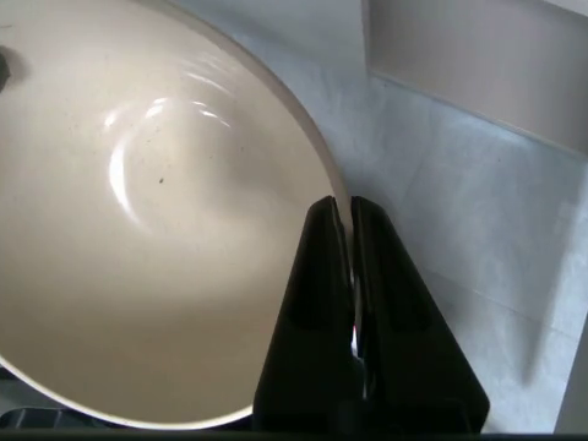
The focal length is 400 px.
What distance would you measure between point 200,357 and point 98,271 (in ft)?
0.209

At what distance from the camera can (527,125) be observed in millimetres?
548

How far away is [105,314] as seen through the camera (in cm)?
18.5

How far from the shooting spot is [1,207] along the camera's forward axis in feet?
0.572

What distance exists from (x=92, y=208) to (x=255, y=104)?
0.308 feet

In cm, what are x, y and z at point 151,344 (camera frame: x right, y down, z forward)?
(-6.2, 5.5, 18.0)

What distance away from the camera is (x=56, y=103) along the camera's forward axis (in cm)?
16.8

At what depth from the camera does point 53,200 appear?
0.603 ft

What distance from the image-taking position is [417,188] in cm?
68.6

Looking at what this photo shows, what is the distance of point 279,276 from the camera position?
170 mm

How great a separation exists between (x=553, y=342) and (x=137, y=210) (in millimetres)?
710

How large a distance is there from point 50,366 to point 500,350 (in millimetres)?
699

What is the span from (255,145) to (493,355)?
68.0 centimetres

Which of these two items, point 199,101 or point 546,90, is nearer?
point 199,101

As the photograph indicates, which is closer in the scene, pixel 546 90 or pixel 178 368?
pixel 178 368

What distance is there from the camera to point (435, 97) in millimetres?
579

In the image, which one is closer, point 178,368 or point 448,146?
point 178,368

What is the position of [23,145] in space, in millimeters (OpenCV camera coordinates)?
(-113, -32, 173)

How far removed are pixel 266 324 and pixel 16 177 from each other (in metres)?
0.123

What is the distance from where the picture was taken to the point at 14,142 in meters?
0.171

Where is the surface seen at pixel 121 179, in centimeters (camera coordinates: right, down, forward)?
(-7.8, -1.9, 18.8)
